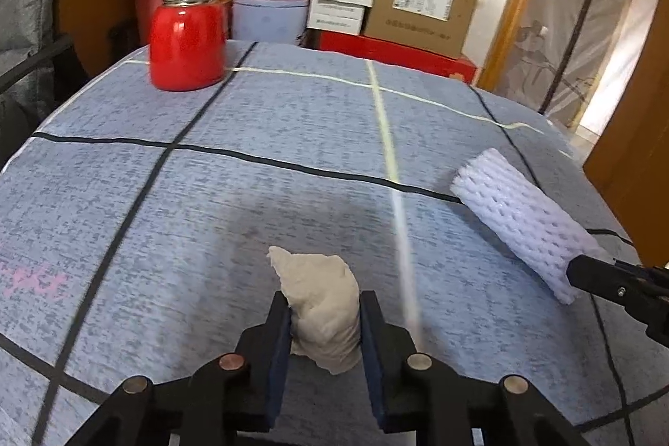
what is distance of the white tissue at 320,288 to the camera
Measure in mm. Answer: The white tissue at 320,288 sits about 108mm away.
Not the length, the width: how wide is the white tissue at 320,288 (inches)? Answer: 0.9in
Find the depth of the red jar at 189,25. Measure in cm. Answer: The depth is 23.6cm.
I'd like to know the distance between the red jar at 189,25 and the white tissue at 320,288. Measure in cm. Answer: That's roughly 26.5cm.
